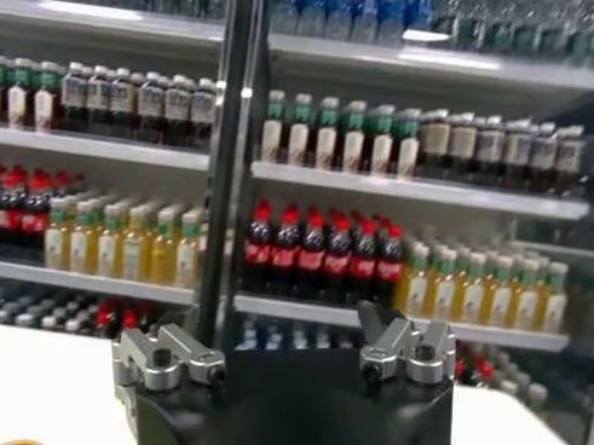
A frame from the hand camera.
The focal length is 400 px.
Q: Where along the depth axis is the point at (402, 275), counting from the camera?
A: Approx. 110.2cm
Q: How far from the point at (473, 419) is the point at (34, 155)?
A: Approx. 146.6cm
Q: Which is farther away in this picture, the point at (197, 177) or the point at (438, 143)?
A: The point at (197, 177)
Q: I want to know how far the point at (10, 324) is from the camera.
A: Approx. 107.7cm
